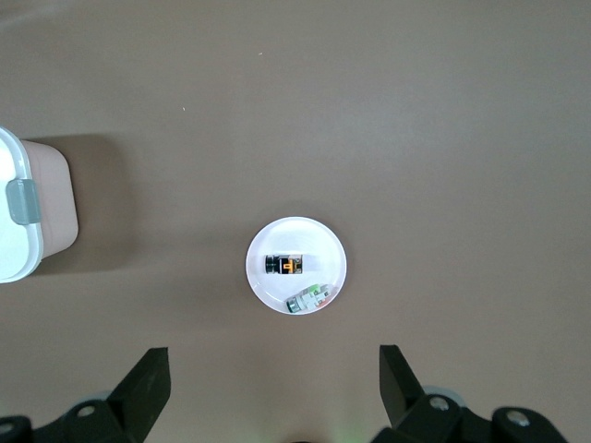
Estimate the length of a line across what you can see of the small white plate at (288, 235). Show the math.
Physical size ≈ 18.4 cm
Opposite edges: (246, 265), (345, 265)
Apparent size = 345 − 246 = 99 px
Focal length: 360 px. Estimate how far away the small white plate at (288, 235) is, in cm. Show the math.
Depth = focal length × physical size / apparent size = 360 × 18.4 / 99 = 66.9 cm
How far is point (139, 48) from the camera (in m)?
0.632
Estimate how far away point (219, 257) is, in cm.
67.7
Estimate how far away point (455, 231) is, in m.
0.656
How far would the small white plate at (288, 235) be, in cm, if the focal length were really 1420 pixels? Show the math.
Depth = focal length × physical size / apparent size = 1420 × 18.4 / 99 = 263.9 cm
